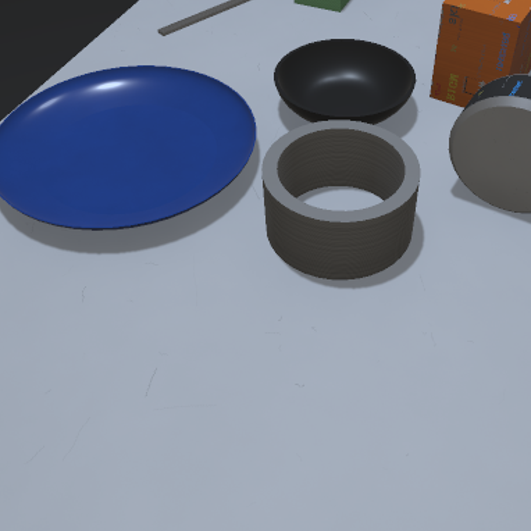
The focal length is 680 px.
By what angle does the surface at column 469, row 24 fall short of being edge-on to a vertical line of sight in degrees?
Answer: 0
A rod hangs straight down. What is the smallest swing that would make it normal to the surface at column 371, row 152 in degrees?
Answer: 90
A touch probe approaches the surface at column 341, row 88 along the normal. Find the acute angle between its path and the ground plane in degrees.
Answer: 88
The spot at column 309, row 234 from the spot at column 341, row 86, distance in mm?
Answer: 199
